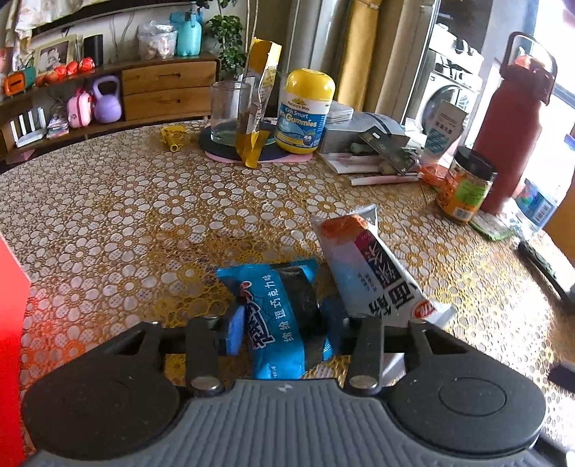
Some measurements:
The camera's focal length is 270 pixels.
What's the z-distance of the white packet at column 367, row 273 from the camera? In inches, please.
About 6.4 in

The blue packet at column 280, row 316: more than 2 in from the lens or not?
Yes

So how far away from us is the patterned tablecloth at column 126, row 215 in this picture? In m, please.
About 0.219 m

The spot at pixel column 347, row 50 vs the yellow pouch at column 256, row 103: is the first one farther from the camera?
Yes

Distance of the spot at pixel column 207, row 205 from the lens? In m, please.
About 0.243 m

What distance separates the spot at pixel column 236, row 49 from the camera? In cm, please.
About 116.5 cm

